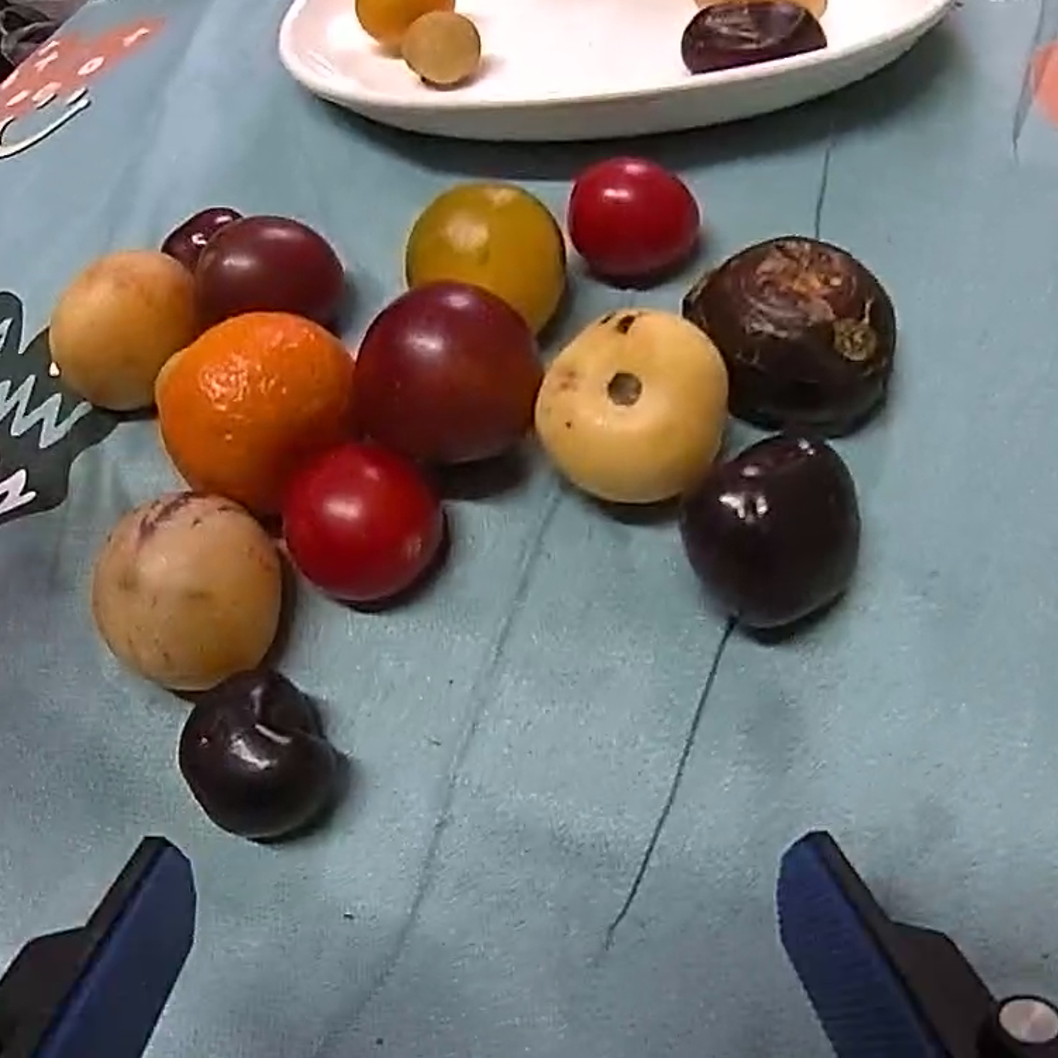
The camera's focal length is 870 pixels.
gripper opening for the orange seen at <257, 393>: 4 cm
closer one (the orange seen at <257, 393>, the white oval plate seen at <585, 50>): the orange
